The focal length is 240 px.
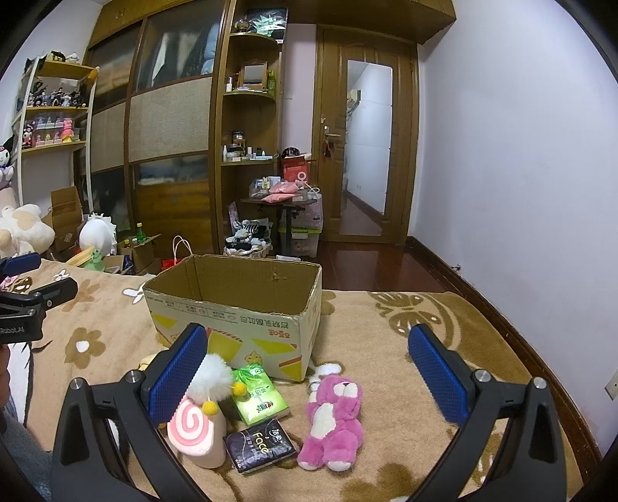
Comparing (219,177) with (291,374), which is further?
(219,177)

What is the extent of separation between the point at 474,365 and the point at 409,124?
2.01 meters

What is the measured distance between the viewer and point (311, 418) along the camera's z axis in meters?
0.22

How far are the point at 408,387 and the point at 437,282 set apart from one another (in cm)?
149.9

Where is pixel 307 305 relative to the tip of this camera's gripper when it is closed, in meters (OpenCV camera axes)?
(-0.002, 0.019, 0.136)

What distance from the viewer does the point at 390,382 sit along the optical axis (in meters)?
0.27

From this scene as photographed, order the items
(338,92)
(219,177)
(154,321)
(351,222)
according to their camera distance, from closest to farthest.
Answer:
(154,321)
(219,177)
(338,92)
(351,222)

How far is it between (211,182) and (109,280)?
934 mm

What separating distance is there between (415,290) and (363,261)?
0.51 m

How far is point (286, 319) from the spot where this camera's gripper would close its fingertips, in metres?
0.12

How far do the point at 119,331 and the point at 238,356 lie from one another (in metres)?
0.27

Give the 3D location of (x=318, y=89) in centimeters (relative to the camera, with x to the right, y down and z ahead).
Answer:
(7.9, -133.9, 157.1)

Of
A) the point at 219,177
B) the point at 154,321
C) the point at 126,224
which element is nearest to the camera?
the point at 154,321

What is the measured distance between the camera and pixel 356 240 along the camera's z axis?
2.15m

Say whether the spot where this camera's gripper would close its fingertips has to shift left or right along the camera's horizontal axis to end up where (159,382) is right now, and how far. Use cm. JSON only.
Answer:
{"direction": "left", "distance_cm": 5.1}

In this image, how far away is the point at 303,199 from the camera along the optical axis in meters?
1.29

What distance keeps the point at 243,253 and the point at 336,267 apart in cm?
68.1

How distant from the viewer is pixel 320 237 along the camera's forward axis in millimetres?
2087

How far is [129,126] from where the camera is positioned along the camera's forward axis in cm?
107.5

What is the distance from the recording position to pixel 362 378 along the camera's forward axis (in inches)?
11.17

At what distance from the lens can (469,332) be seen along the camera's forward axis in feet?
1.22

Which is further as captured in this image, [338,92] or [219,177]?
[338,92]

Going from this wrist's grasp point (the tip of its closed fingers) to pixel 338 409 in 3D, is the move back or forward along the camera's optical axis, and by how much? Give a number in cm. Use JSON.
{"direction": "forward", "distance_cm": 6.7}

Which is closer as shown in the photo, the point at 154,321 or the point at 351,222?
the point at 154,321

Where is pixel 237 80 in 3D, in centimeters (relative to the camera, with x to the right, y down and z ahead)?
(-45.9, -114.4, 119.4)

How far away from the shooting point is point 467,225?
1.26 meters

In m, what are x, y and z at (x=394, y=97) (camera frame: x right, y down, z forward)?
(0.736, -1.357, 1.602)
